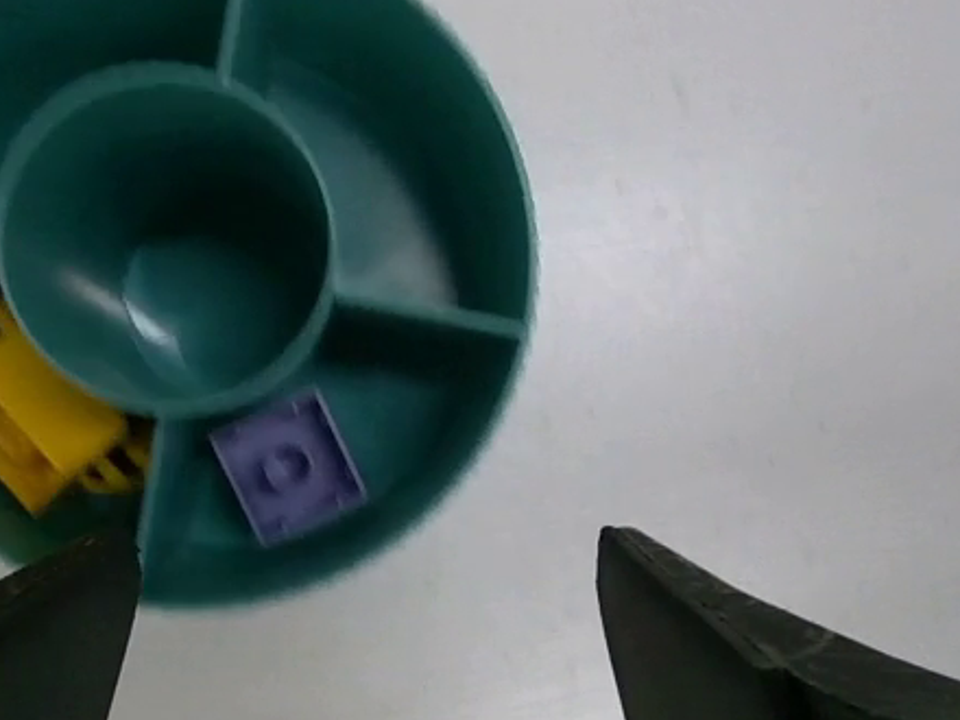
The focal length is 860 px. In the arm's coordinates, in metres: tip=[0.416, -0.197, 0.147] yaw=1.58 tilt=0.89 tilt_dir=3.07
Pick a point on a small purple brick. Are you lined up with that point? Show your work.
Small purple brick: at (289, 468)
Where the gripper would land if lowered straight down: (344, 513)
Offset right in the image ~ -0.015 m
Offset up in the image ~ 0.012 m
Image right, in the arm's axes = (cos(yaw), sin(yaw)) = (cos(1.58), sin(1.58)) = (-0.009, 1.000)
Image up, in the arm's axes = (-sin(yaw), cos(yaw)) = (-1.000, -0.009)
Move = offset right * image right + offset up * image up = -0.015 * (-0.009, 1.000) + 0.012 * (-1.000, -0.009) = (-0.012, -0.015) m
Goal = tip + move = (0.416, -0.197) + (-0.012, -0.015) = (0.404, -0.212) m
Length of the move = sqrt((-0.012)**2 + (-0.015)**2) = 0.019 m
Lined up (within 0.02 m)? 0.019 < 0.02, so yes
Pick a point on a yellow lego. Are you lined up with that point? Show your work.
Yellow lego: at (46, 435)
Where the gripper would land if lowered straight down: (344, 513)
Offset right in the image ~ -0.066 m
Offset up in the image ~ 0.020 m
Image right, in the arm's axes = (cos(yaw), sin(yaw)) = (cos(1.58), sin(1.58)) = (-0.009, 1.000)
Image up, in the arm's axes = (-sin(yaw), cos(yaw)) = (-1.000, -0.009)
Move = offset right * image right + offset up * image up = -0.066 * (-0.009, 1.000) + 0.020 * (-1.000, -0.009) = (-0.019, -0.066) m
Goal = tip + move = (0.416, -0.197) + (-0.019, -0.066) = (0.397, -0.263) m
Length of the move = sqrt((-0.019)**2 + (-0.066)**2) = 0.069 m
Lined up (within 0.02 m)? 0.069 >= 0.02, so no
